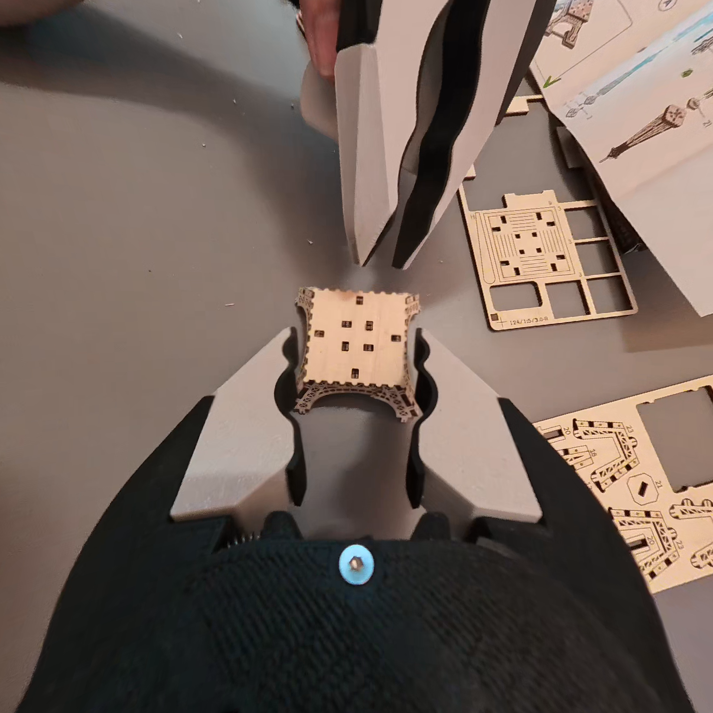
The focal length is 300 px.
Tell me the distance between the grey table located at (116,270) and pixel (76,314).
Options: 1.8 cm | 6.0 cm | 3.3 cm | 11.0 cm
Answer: 3.3 cm
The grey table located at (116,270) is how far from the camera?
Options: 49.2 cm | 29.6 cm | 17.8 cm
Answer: 17.8 cm
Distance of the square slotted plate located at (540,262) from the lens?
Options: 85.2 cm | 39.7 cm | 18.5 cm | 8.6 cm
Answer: 18.5 cm
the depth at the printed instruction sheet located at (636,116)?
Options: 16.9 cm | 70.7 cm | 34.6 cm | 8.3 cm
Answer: 16.9 cm
